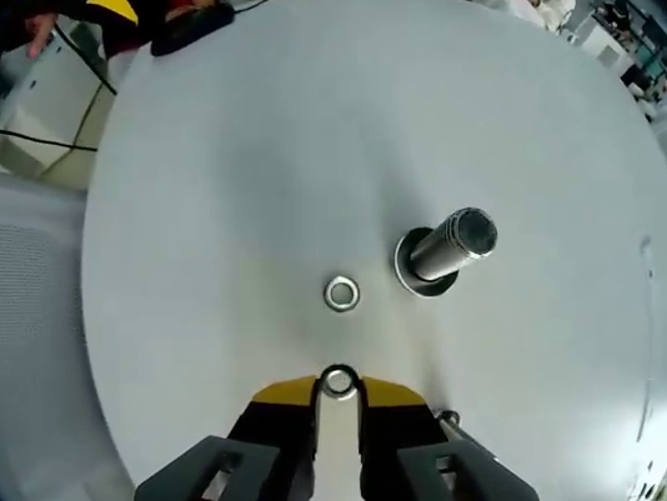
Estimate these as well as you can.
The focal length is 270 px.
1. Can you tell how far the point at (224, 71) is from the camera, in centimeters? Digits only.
18.6
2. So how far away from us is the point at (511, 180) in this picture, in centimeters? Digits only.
15.9
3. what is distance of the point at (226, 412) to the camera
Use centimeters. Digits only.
12.5
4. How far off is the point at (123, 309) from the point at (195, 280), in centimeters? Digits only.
6.7
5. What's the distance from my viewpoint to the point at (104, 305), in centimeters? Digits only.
13.9
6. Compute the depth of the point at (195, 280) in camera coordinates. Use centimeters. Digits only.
14.3
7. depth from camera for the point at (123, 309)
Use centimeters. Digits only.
13.8
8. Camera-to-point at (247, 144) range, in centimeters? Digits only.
16.4
